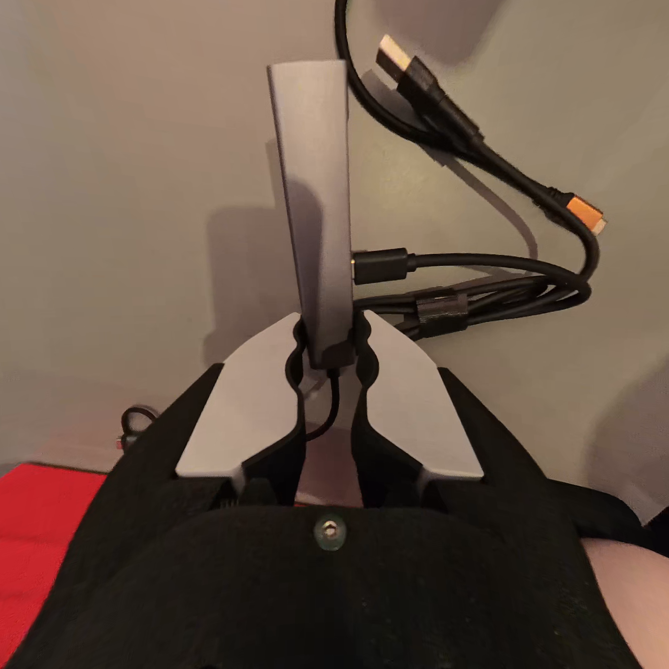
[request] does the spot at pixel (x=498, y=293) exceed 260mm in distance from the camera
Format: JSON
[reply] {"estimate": false}
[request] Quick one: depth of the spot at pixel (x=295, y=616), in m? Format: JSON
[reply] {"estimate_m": 0.040}
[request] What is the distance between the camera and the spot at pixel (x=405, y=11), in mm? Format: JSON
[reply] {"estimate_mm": 113}
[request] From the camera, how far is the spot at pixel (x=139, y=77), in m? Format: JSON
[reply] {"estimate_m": 0.119}
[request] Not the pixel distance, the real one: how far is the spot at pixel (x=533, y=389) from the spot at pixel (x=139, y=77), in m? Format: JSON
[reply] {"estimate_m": 0.269}
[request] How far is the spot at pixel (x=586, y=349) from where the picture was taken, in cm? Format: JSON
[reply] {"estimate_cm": 17.6}
